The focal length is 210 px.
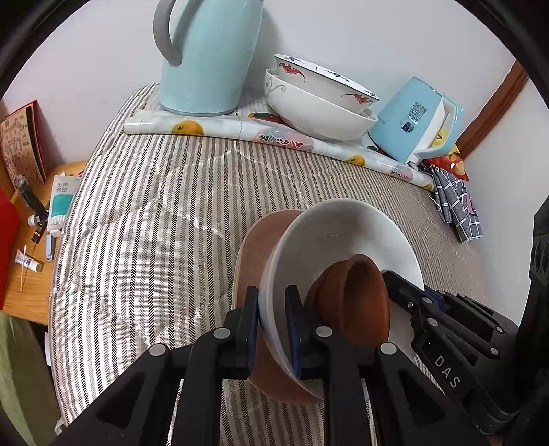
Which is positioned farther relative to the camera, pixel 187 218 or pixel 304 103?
pixel 304 103

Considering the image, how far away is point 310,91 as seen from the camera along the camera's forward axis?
0.730 feet

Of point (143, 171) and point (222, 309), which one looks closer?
point (222, 309)

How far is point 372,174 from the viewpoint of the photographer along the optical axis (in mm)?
322

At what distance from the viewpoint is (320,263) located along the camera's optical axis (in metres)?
0.146

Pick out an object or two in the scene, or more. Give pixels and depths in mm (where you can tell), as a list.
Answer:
- pinkish-brown plate (261, 240): 140 mm
- wooden side table (31, 274)
- small brown bowl (360, 298): 128 mm
- white bowl (343, 233): 149 mm
- pale blue thermos jug (209, 61): 179 mm
- blue kettle (412, 120): 304 mm

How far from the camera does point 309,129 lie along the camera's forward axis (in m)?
0.263

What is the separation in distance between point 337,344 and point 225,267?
11.8 cm

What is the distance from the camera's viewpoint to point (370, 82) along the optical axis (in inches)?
13.34

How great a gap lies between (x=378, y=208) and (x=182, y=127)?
28.4 cm

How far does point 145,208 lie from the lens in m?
0.166

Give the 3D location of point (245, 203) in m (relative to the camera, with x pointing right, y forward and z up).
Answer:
(-0.025, 0.204, 0.034)

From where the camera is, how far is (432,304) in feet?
0.324

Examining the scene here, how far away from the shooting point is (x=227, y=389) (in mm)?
121

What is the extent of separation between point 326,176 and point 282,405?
263 millimetres

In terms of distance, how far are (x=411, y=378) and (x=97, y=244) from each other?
21.9 centimetres

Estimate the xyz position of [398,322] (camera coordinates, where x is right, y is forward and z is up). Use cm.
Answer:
(9.6, 12.9, -6.3)

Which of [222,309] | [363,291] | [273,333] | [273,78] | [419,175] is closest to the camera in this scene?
[273,333]
